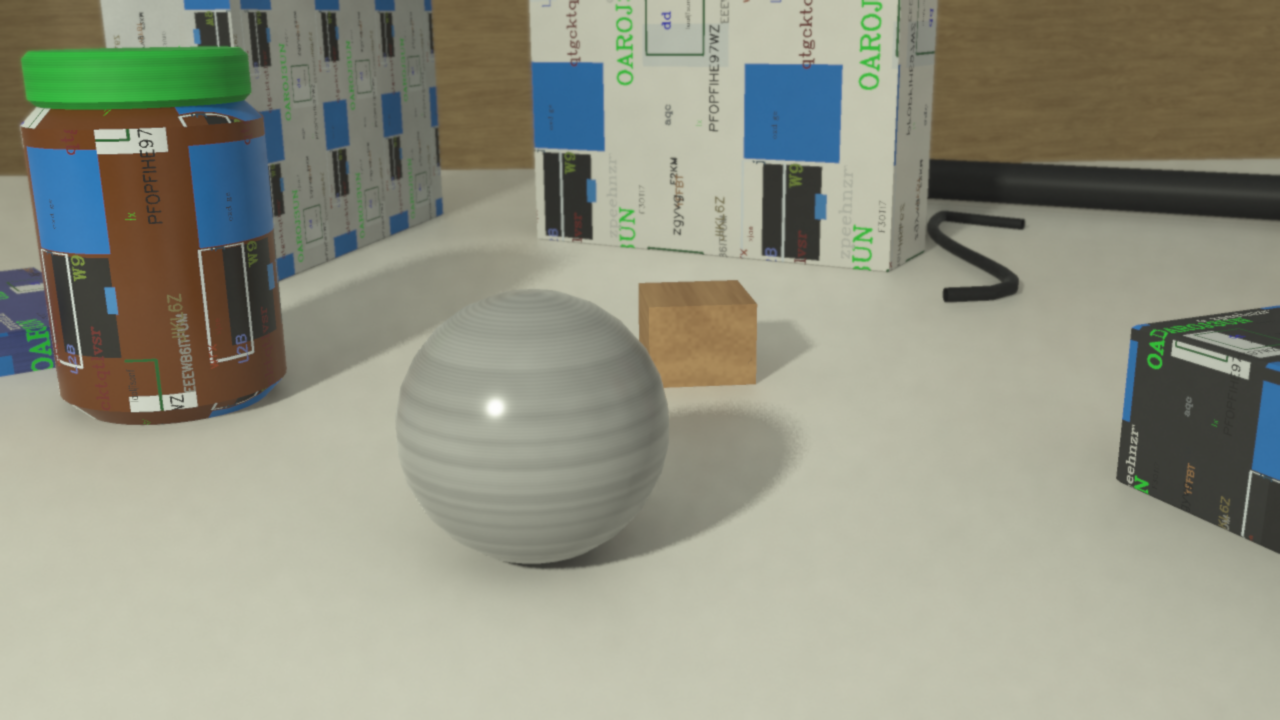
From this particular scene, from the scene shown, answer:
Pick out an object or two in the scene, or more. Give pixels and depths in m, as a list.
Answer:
- block [699,332]: 0.377 m

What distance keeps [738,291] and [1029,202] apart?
39.3 cm

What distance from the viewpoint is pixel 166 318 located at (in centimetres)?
33.8

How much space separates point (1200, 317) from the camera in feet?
0.967

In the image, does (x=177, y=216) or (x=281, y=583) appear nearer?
(x=281, y=583)

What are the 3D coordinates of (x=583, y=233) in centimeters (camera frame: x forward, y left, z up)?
(62.4, 2.9, 6.5)

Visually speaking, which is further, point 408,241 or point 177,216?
point 408,241

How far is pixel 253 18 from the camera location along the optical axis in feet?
1.677

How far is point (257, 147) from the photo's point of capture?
35.3 cm

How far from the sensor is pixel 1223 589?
24.3 centimetres

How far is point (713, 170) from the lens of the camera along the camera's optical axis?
578mm

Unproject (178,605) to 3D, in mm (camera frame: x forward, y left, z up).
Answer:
(242, 92, -49)

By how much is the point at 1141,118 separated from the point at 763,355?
14.467 ft

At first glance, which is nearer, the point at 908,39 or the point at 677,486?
the point at 677,486

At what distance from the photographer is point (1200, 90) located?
4.435m

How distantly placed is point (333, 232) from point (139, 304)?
0.851 feet

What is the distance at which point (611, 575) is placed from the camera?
25.3cm

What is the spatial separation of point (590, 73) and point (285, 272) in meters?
0.177
